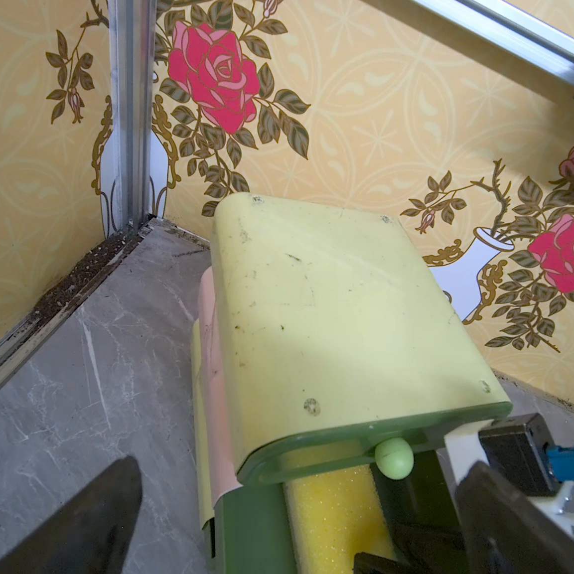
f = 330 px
Q1. How far does the arm still need to advance before the fingertips are even with the round green knob located at (391,453)?
1. 16.3 cm
2. 8.4 cm
A1. 2

Q2. Should the TCP slide left or right to align with the round green knob located at (391,453)?
1. right
2. left
A2. 1

